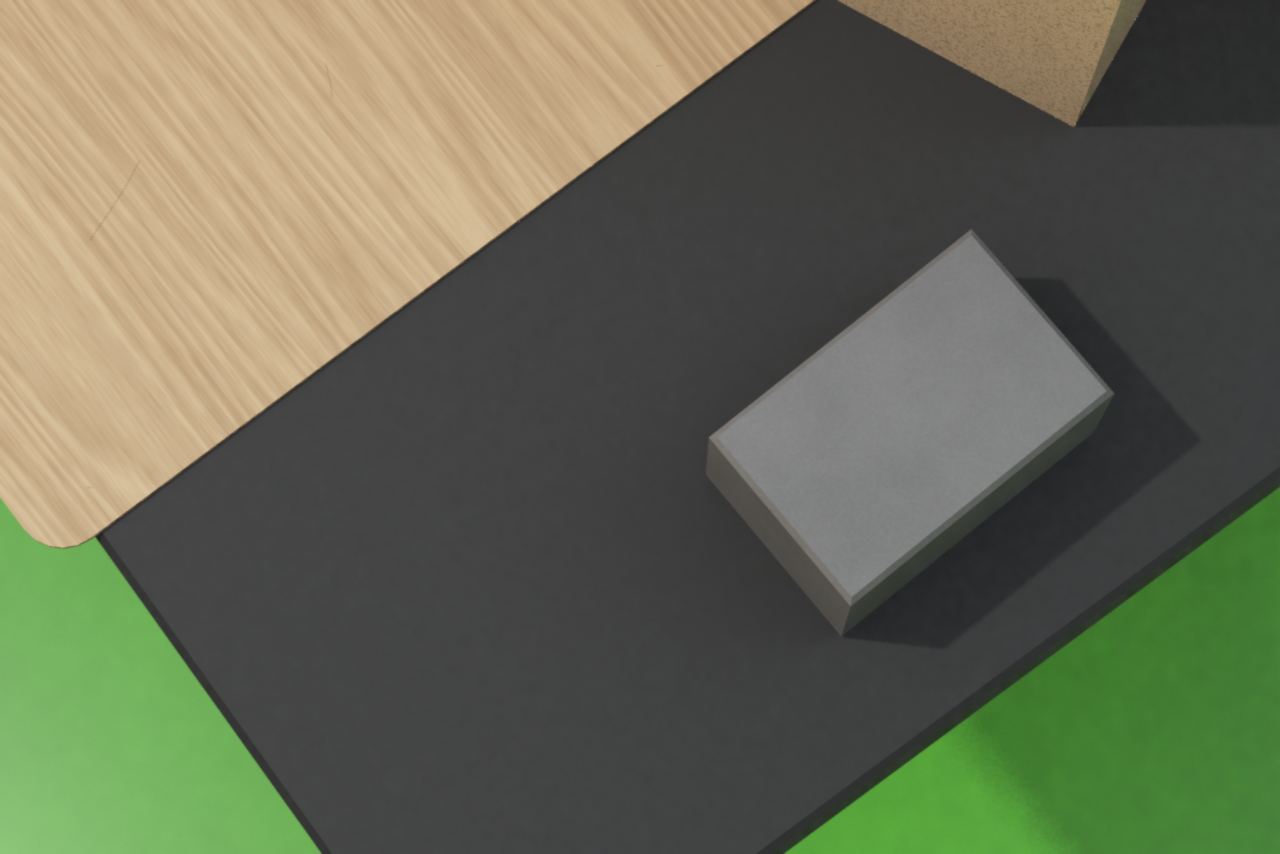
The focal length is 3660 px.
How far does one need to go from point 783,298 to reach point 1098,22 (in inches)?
4.26

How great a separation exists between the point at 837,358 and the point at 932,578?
64mm

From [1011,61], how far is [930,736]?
16.2 cm

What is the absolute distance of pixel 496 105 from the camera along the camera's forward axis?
892mm

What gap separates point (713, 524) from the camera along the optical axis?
2.853ft

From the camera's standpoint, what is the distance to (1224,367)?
2.883 feet

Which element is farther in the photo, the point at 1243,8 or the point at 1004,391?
the point at 1243,8

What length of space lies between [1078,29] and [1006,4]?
0.76 inches

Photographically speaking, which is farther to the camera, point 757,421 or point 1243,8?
point 1243,8

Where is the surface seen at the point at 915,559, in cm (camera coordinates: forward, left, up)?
(83.6, -6.3, -3.0)

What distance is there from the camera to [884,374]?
2.742ft

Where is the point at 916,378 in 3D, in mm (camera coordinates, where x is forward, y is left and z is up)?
(836, -63, 11)

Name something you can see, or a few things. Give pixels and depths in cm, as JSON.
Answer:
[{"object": "block", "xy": [906, 431], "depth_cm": 83.3}]

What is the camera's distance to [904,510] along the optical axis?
828 millimetres

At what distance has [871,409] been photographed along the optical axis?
0.834 m

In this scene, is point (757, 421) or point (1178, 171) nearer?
point (757, 421)

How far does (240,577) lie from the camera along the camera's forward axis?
2.843 feet

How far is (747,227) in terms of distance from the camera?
88.7cm
